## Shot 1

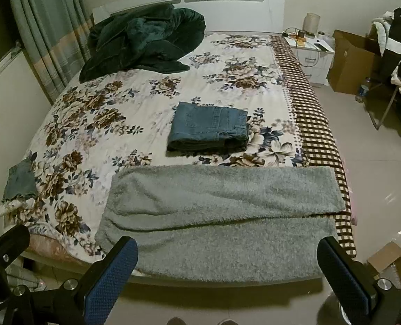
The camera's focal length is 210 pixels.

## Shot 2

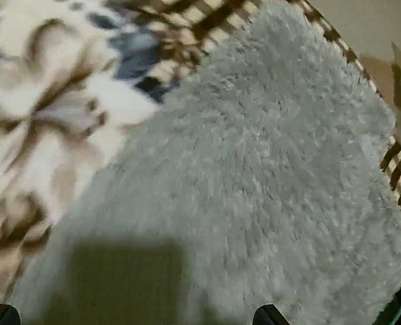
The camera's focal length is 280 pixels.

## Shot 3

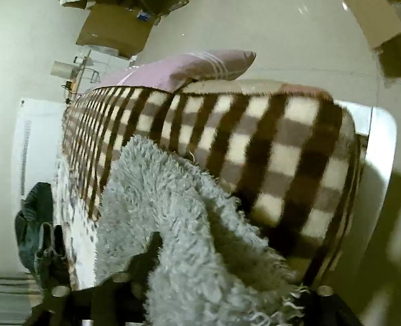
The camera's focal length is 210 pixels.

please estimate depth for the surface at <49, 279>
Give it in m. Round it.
0.39 m
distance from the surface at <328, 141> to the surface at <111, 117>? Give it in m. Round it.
0.23 m
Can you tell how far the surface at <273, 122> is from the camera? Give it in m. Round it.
0.11 m
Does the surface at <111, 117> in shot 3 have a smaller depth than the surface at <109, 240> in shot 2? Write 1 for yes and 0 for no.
0
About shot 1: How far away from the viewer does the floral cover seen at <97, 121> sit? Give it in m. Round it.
1.11 m
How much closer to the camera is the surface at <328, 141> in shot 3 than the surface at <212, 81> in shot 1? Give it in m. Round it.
1.07 m
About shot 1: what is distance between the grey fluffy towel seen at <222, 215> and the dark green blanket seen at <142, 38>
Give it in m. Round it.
1.34 m
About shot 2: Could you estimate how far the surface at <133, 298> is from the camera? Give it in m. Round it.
0.18 m
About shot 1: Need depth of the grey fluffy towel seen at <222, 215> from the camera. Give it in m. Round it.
0.61 m
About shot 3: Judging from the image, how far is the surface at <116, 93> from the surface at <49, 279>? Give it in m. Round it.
0.53 m
